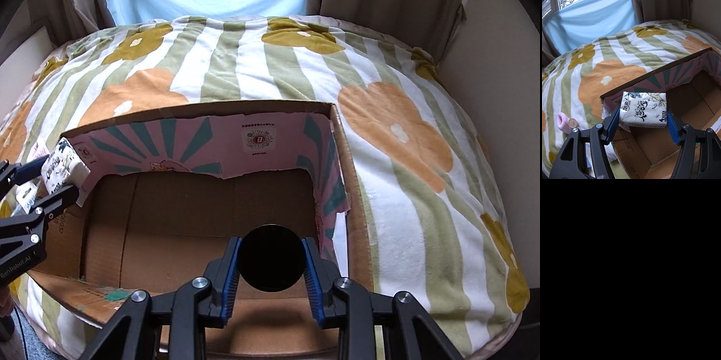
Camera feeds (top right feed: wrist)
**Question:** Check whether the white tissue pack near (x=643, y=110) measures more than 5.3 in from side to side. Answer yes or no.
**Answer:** No

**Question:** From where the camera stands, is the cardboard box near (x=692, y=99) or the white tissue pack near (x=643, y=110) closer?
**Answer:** white tissue pack

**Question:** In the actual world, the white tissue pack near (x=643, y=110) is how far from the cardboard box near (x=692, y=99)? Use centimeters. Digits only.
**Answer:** 17.7

